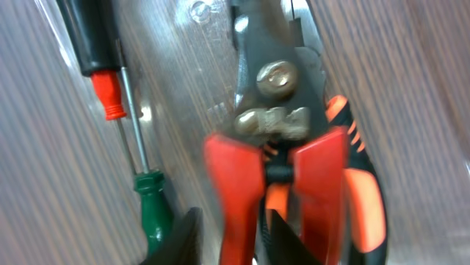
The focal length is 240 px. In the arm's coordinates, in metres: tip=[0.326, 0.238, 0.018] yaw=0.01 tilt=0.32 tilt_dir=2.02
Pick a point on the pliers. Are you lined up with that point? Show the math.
Pliers: pixel (319, 165)
Going straight down, the gripper lands at: (232, 219)
Error right in the image ≈ 0.032 m
Error up in the image ≈ 0.023 m
Image right, in the arm's axes = (cos(yaw), sin(yaw)) = (cos(0.01), sin(0.01)) = (1.000, 0.010)
Image up, in the arm's axes = (-sin(yaw), cos(yaw)) = (-0.010, 1.000)
Move = error right × image right + error up × image up = 0.032 × (1.000, 0.010) + 0.023 × (-0.010, 1.000) = (0.032, 0.023) m
Target = tip + move = (0.326, 0.238) + (0.032, 0.023) = (0.358, 0.261) m
Distance to move = √(0.032² + 0.023²) = 0.039 m
Lined up (within 0.02 m)? 0.039 ≥ 0.02, so no
